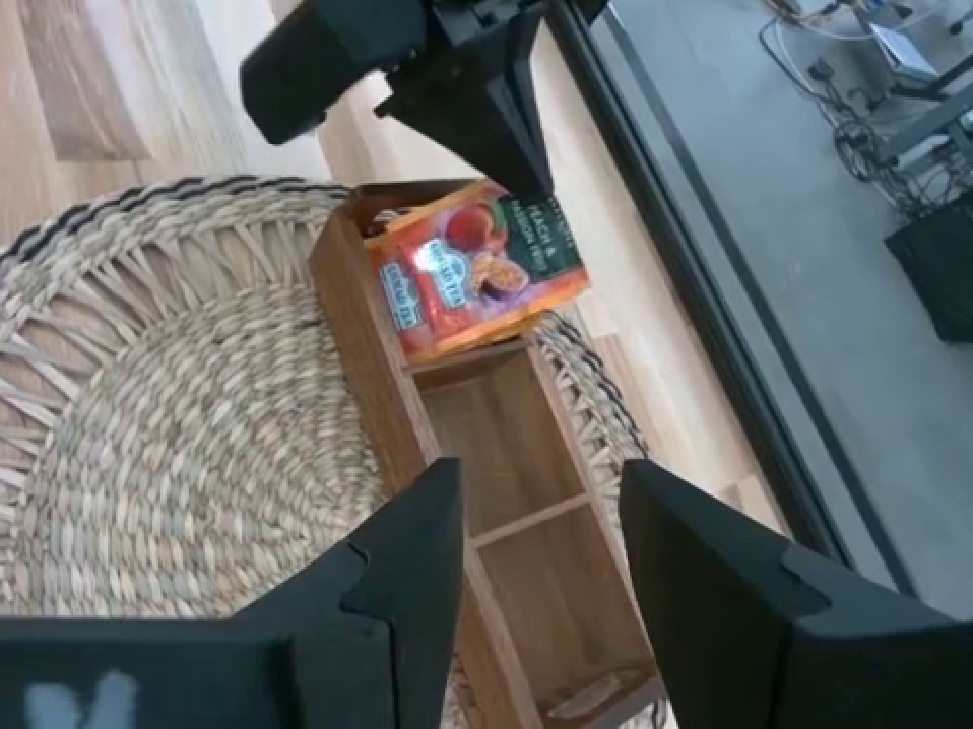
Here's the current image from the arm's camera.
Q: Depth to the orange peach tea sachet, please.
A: Roughly 30.3 centimetres.
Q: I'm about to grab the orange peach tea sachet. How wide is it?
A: Roughly 9.1 centimetres.
